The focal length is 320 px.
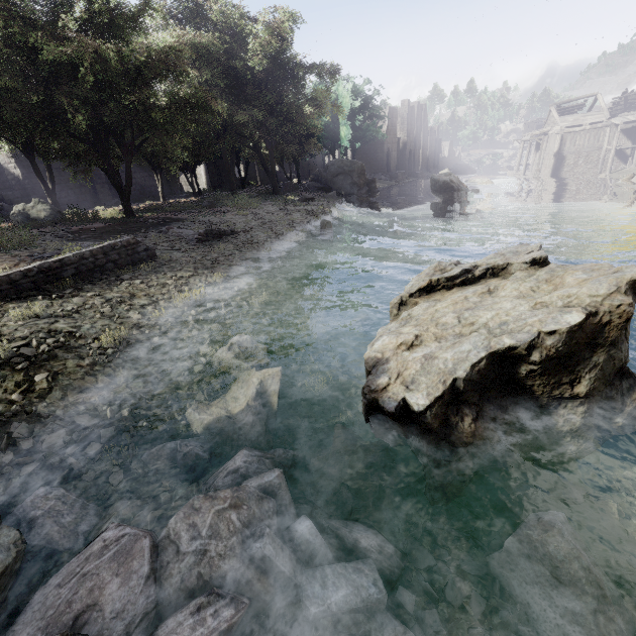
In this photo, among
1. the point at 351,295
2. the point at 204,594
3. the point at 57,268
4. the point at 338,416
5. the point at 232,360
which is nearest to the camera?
the point at 204,594

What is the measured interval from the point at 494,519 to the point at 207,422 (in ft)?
12.6

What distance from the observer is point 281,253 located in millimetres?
11330

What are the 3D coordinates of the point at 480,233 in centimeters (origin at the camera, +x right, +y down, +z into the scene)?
(917, -477, 1825)

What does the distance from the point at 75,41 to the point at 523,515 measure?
615 inches

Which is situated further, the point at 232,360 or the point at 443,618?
the point at 232,360

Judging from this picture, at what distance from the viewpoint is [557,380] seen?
3.44 metres

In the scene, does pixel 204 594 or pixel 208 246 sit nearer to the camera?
pixel 204 594

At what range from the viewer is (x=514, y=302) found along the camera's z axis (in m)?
3.73

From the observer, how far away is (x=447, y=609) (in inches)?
119

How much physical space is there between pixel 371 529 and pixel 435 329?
7.61 feet

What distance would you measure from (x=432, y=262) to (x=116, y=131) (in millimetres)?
13186

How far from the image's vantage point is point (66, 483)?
3643mm

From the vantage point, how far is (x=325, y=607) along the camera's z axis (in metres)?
2.71

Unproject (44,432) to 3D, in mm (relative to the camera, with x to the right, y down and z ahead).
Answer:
(-3298, 1383, 3912)

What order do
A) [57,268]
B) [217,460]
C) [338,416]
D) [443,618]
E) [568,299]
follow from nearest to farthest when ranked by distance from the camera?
[443,618] < [568,299] < [217,460] < [338,416] < [57,268]

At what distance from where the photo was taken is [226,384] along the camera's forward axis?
18.0ft

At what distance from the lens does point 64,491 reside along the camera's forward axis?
11.2ft

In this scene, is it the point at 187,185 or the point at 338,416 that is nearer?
the point at 338,416

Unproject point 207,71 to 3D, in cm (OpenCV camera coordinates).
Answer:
(-617, -1379, 1796)

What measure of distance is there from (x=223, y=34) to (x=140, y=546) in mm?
26389

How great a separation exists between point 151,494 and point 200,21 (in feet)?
85.1

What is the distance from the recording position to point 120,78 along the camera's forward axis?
10.9 metres
